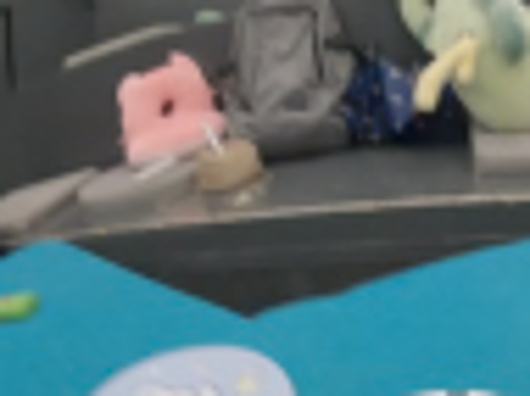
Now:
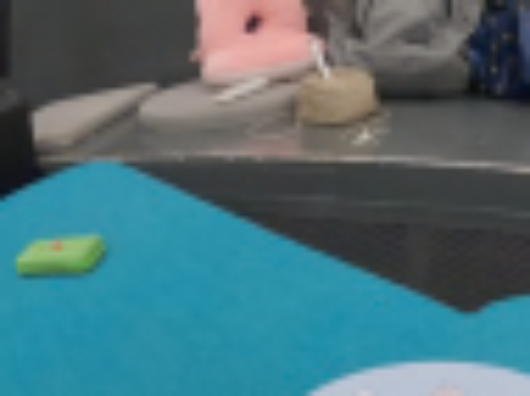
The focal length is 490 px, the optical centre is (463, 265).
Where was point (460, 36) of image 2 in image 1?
[332, 96]
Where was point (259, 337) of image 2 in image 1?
[114, 345]
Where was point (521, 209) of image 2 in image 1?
[362, 240]
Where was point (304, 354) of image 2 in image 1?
[135, 352]
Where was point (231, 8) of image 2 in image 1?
[147, 96]
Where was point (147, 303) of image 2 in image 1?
[59, 333]
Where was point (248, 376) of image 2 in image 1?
[101, 367]
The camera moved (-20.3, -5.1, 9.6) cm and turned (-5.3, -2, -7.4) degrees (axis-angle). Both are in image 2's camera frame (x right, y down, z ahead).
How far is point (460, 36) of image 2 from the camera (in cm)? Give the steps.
Match in image 1: (332, 96)
Lens distortion: too large to triangulate
Estimated depth ≈ 94.0 cm
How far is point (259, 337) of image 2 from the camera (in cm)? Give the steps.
Match in image 1: (114, 345)
Lens distortion: too large to triangulate
Estimated depth ≈ 31.4 cm
